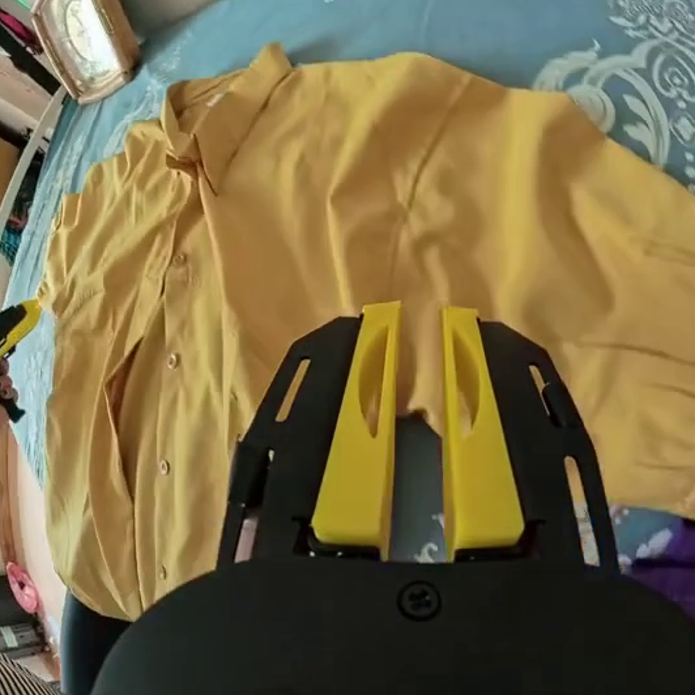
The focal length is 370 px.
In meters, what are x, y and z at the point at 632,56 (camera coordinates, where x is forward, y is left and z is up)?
(0.177, -0.222, 0.240)

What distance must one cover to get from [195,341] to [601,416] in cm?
33.0

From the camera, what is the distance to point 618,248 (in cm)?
16.4

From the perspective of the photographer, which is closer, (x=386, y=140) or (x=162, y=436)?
(x=386, y=140)

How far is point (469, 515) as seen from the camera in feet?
0.202

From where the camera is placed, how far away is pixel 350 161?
27.6 cm

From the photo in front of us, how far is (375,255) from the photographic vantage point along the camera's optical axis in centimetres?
25.3

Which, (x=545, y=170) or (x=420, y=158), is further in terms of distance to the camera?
(x=420, y=158)

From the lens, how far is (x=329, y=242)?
274 mm

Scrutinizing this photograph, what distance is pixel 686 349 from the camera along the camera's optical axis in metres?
0.133

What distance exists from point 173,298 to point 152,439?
144 mm

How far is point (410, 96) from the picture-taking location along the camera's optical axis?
24.4 cm

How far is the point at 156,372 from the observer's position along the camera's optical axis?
35.6cm

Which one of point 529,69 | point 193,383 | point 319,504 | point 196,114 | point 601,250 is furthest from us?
point 196,114

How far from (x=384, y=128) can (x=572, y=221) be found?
0.530 feet

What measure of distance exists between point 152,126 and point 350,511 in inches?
22.61

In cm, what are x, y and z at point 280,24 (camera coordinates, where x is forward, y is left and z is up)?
(38.3, 11.5, 43.1)

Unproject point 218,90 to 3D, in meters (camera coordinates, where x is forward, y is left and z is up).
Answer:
(0.405, 0.186, 0.328)

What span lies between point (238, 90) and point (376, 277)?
27.9cm

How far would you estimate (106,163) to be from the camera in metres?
0.535

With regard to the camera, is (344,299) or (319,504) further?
(344,299)

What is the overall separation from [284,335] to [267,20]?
47.7 cm

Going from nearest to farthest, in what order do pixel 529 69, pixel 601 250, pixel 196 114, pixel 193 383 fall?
pixel 601 250, pixel 529 69, pixel 193 383, pixel 196 114
